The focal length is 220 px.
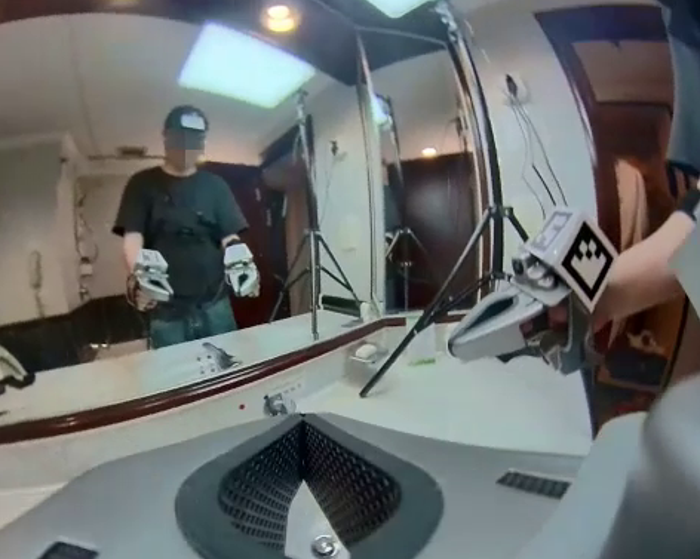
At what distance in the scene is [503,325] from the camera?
0.687 ft

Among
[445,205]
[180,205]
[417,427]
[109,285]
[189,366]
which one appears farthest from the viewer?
[109,285]

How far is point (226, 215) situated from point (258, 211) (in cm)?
99.1

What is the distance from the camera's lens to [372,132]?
96.9 centimetres

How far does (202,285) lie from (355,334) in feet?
2.175

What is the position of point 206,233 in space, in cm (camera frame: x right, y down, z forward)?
(-57.8, -20.4, 79.4)

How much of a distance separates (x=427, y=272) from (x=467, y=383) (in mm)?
509

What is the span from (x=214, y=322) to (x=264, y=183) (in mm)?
1392

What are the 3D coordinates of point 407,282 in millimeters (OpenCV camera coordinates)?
(252, 11, 996)

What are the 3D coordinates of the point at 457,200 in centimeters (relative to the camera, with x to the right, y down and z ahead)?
(43.7, -31.6, 87.6)

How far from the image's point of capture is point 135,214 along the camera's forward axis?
57.5 cm

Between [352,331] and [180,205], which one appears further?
[180,205]

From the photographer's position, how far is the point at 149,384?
0.426 m

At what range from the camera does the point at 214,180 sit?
825 millimetres

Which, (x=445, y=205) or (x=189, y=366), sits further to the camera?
(x=445, y=205)

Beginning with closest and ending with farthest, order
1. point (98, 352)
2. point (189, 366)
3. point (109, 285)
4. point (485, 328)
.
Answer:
point (485, 328) → point (189, 366) → point (98, 352) → point (109, 285)

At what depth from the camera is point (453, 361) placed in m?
0.669

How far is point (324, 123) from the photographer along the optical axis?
1.102 m

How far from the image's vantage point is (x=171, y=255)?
686mm

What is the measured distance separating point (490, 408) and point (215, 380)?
0.571 m

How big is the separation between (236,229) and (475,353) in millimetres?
984

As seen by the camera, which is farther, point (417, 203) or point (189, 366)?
point (417, 203)

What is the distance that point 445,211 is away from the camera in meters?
0.898
